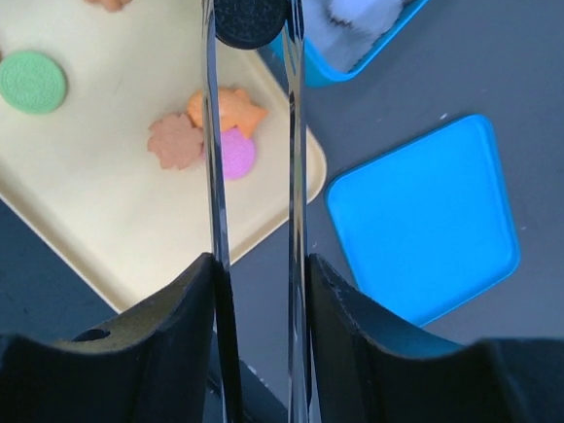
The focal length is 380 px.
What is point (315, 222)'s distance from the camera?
0.360 m

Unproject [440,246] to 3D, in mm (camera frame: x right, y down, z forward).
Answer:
(165, 37, 402)

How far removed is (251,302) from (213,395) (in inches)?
3.91

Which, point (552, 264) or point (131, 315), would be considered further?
point (552, 264)

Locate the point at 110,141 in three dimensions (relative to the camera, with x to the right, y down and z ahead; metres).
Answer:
(-0.136, -0.055, 0.296)

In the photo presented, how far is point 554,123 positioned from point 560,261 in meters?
0.164

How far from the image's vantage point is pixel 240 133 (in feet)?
1.038

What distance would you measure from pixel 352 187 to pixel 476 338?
24.8 cm

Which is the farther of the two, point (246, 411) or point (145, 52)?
point (246, 411)

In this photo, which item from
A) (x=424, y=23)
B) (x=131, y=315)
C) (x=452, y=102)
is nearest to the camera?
(x=131, y=315)

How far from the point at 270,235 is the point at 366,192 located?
0.100 meters

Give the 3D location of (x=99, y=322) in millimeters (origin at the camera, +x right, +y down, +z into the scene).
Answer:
(-155, 94, 317)

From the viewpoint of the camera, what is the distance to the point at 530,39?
1.261 ft

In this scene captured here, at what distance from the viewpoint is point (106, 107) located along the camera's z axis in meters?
0.290

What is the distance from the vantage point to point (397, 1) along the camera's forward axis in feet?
1.034

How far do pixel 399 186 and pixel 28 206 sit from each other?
0.323 metres

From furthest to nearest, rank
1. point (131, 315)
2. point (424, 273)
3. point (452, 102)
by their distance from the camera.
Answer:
1. point (424, 273)
2. point (452, 102)
3. point (131, 315)

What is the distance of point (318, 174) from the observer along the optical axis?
0.342 metres

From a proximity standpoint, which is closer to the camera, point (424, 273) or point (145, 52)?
point (145, 52)

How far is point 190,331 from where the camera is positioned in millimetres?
88

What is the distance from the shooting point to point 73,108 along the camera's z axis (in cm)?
28.4

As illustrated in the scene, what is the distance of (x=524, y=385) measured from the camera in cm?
3.2

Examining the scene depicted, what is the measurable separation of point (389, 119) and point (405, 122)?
1.8cm
